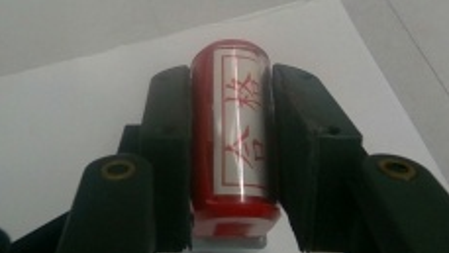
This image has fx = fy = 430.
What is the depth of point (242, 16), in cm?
16.6
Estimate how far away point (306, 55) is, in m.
0.159
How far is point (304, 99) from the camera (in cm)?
8.6
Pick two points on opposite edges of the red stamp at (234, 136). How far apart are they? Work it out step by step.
True span ≈ 4.8 cm
Edges: (234, 40), (236, 247)
Span in pixels = √((236 - 234)² + (247 - 40)²) = 207 px
